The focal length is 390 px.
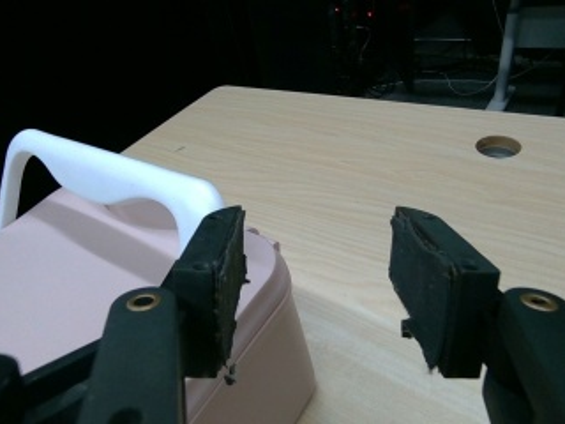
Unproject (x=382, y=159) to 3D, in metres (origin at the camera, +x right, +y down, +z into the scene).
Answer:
(0.128, -0.067, 0.490)

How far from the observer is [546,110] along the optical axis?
5.034ft

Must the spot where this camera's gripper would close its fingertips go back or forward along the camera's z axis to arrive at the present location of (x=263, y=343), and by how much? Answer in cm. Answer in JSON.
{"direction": "forward", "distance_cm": 8.6}

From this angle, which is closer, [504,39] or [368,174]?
[368,174]

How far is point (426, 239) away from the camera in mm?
85

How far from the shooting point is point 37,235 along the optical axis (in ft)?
0.81

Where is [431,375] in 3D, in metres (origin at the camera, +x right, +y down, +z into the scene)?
(0.110, 0.120, 0.281)

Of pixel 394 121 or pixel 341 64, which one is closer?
pixel 394 121

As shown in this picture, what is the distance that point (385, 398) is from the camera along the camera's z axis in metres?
0.28

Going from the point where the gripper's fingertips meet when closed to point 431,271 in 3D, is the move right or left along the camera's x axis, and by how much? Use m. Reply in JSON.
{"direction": "right", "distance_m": 0.021}

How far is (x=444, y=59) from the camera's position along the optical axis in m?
2.06

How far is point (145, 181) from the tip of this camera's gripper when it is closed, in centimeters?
9.8

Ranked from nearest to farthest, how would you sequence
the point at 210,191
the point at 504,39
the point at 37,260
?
the point at 210,191, the point at 37,260, the point at 504,39

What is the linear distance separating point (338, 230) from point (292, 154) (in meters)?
0.17

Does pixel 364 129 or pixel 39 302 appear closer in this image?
pixel 39 302

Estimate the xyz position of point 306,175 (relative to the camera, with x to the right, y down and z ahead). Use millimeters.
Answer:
(31, -47, 498)

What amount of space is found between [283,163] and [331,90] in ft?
4.38

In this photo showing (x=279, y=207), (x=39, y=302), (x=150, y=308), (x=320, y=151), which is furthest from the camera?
(x=320, y=151)

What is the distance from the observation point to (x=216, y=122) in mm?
666

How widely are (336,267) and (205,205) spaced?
0.796ft

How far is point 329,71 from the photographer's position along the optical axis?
1.70 metres

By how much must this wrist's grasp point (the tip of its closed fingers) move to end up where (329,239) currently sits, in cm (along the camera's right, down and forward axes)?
(4.0, 2.2, 29.3)

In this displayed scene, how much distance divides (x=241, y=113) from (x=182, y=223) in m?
0.54

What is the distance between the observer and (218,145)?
60.4 centimetres

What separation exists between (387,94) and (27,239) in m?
1.90

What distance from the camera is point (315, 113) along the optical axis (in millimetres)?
618

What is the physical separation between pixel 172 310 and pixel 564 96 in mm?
1387
